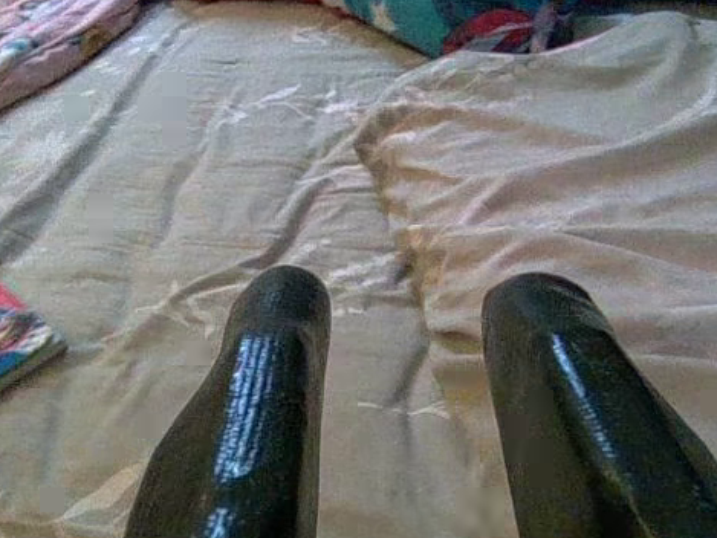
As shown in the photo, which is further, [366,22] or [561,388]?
[366,22]

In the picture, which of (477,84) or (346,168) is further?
(346,168)

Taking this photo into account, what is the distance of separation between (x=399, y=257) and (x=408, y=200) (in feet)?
0.19

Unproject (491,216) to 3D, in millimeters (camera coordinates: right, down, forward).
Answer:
(98, -39, 453)

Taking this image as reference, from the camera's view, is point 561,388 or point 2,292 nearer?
point 561,388

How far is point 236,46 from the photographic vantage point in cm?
95.0

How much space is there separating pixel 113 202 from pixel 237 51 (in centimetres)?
37.7

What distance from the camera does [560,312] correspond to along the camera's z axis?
83mm

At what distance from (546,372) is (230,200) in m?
0.62

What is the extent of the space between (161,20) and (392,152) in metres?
0.68

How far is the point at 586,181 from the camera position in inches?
18.05

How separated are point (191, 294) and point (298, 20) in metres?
0.61

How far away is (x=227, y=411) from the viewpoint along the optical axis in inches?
2.52

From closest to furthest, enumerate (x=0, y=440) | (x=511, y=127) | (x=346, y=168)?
1. (x=0, y=440)
2. (x=511, y=127)
3. (x=346, y=168)

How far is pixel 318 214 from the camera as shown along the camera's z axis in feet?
2.09

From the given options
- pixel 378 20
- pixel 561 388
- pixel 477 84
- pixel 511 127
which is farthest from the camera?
pixel 378 20

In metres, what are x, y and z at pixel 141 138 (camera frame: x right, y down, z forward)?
(-0.275, -0.166, 0.781)

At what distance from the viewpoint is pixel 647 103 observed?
1.734ft

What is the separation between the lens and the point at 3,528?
0.42 m

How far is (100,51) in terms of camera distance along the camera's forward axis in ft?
3.25

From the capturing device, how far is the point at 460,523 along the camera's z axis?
37.6 cm

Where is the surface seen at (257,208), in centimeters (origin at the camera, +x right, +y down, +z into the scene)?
(-10.6, -6.3, 65.1)

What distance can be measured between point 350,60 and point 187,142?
0.27 metres
